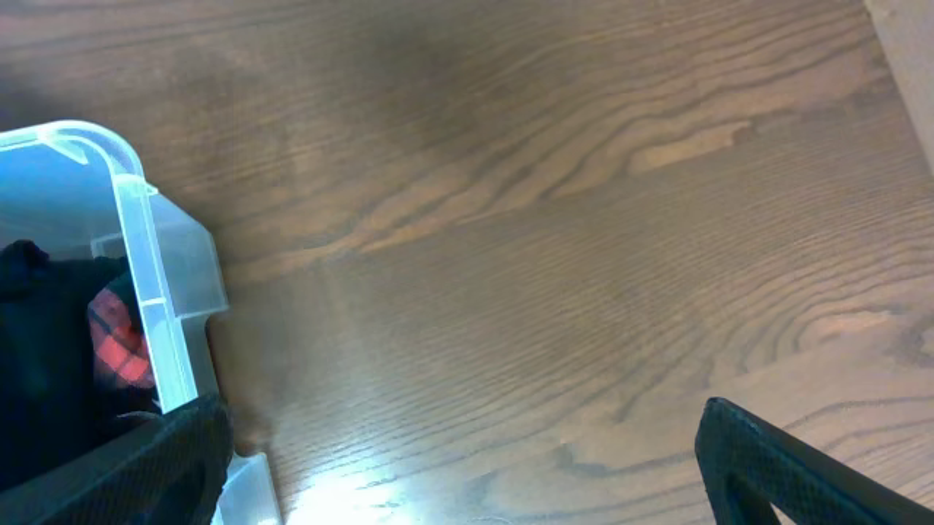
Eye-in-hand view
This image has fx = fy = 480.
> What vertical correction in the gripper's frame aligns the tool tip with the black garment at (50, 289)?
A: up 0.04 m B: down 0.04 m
B
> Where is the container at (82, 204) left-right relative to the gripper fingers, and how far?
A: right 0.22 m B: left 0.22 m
B
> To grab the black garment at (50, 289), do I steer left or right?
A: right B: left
B
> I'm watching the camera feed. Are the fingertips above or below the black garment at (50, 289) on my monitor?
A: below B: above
A
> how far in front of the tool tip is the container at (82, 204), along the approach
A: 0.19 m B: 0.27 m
A
